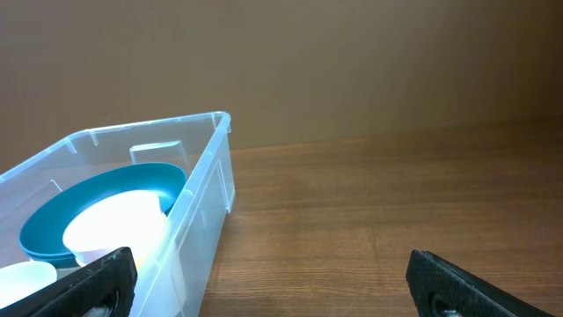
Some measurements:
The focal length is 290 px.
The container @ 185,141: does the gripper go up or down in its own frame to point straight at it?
down
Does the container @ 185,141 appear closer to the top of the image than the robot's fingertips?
yes
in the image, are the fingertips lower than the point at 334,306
no
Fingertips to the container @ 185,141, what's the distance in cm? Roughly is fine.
41 centimeters
